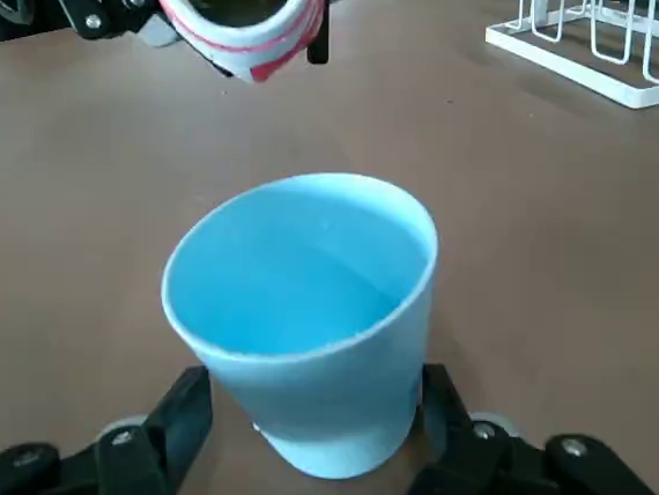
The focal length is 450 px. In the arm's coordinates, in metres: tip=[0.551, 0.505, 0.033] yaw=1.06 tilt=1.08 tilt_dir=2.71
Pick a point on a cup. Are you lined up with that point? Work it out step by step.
Cup: pixel (309, 311)
Going straight down, the gripper lands at: (331, 418)
Offset right in the image ≈ -0.004 m
Offset up in the image ≈ 0.023 m
Image right, in the arm's axes = (cos(yaw), sin(yaw)) = (cos(1.06), sin(1.06)) = (0.489, 0.872)
Image up, in the arm's axes = (-sin(yaw), cos(yaw)) = (-0.872, 0.489)
Move = offset right · image right + offset up · image up = -0.004 · (0.489, 0.872) + 0.023 · (-0.872, 0.489) = (-0.022, 0.008) m
Goal = tip + move = (0.551, 0.505) + (-0.022, 0.008) = (0.529, 0.513) m
Length of the move = √((-0.022)² + 0.008²) = 0.023 m
Lined up (within 0.02 m)? 0.023 ≥ 0.02, so no
